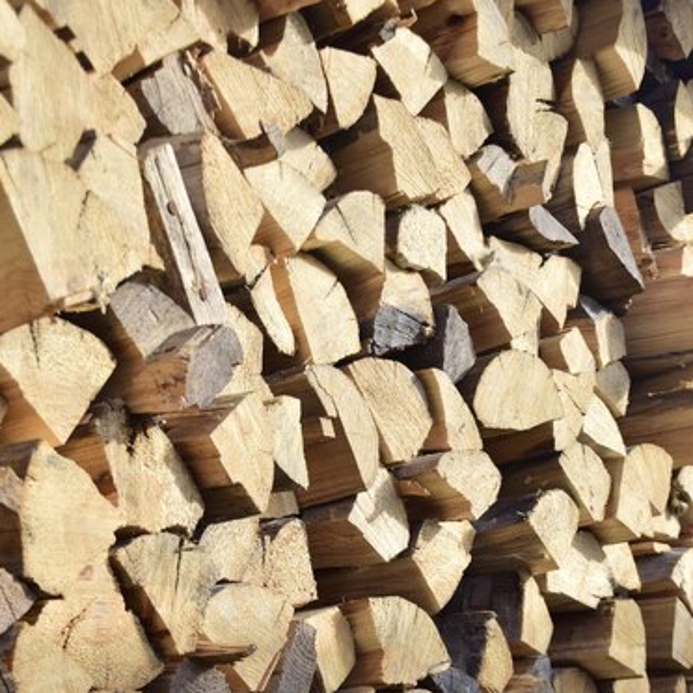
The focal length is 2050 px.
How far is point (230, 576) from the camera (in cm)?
197.8
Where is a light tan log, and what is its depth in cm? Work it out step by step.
Pixel: (410, 569)
Edge pixels: (323, 598), (470, 548)
Size in the image = √((470 − 323)² + (598 − 548)²) = 155 px
Actual size ≈ 17.2 cm
Depth = focal length × actual size ÷ size in the image = 2050 × 17.2 ÷ 155 = 227.5 cm
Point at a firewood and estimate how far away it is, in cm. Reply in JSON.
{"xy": [38, 235], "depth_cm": 169.3}
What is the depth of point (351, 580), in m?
2.258
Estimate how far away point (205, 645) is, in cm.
191.4
